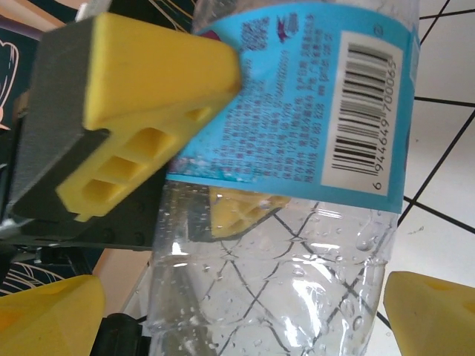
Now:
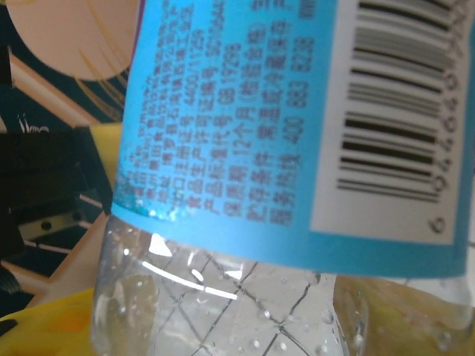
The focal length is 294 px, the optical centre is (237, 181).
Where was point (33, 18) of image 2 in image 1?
out of view
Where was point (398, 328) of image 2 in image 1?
on the gripper
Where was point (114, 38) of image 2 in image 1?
out of view
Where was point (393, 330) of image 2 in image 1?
on the gripper
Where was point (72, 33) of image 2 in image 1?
out of view
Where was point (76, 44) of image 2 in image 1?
out of view
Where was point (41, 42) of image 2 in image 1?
out of view
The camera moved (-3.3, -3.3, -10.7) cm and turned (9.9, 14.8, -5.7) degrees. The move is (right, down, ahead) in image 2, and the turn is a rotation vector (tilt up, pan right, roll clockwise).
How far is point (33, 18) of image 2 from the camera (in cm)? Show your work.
Match in image 1: out of view, so can't triangulate
Depth by eye ~ 54.3 cm
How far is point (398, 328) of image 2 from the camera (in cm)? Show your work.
Match in image 1: it moves with the camera, so can't triangulate
Depth by eye ~ 5.8 cm
